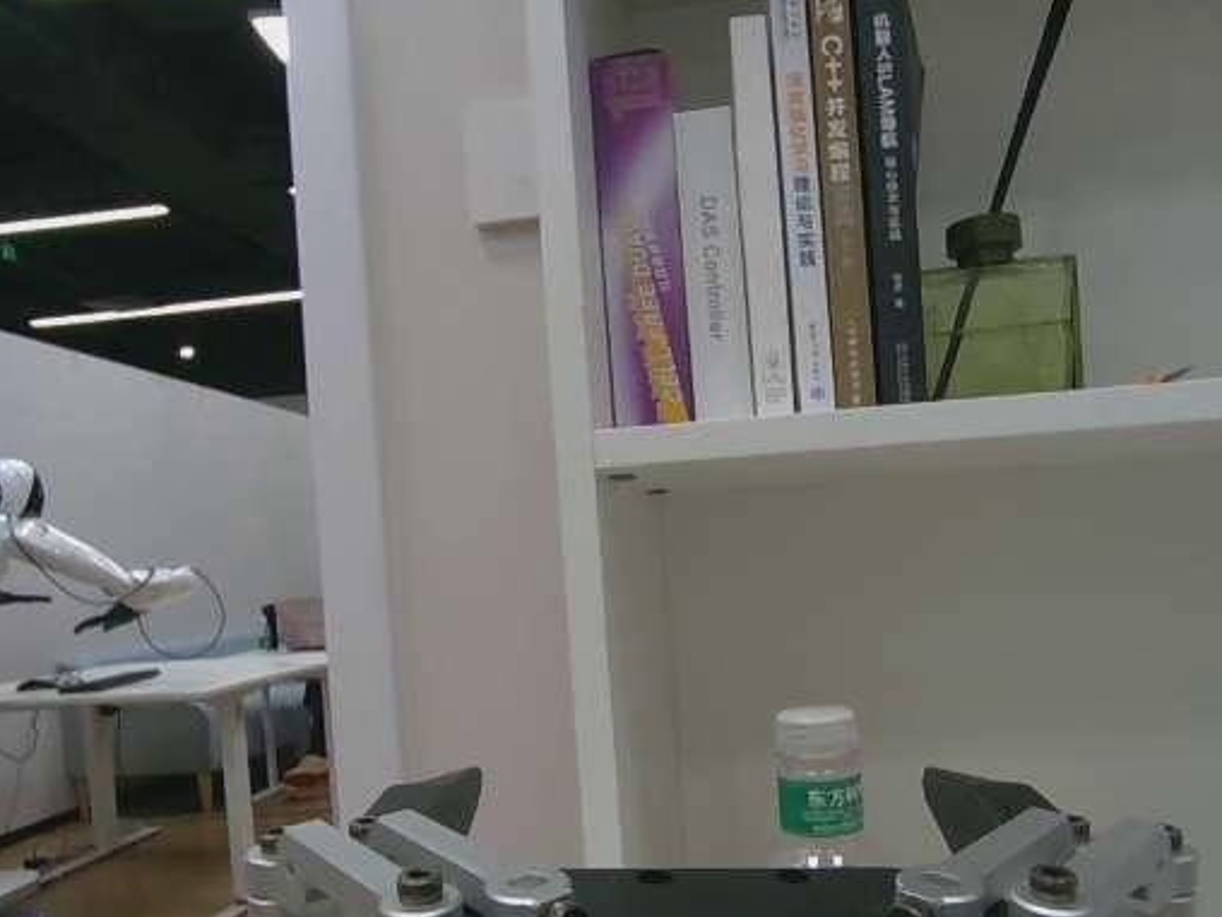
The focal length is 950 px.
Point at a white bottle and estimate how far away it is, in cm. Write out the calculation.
Position in the image: (821, 807)
Opposite edges: (778, 787), (859, 787)
Size in the image = 859 − 778 = 81 px
True size ≈ 3.9 cm
Distance = focal length × true size / size in the image = 950 × 3.9 / 81 = 45.7 cm
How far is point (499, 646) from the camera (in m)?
0.704
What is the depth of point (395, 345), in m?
0.709
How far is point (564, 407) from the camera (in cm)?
44.1
